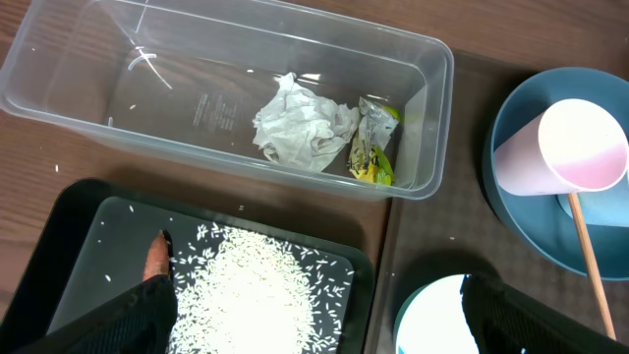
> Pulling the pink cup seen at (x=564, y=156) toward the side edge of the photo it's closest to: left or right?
right
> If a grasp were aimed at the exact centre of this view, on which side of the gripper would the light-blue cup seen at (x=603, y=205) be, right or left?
right
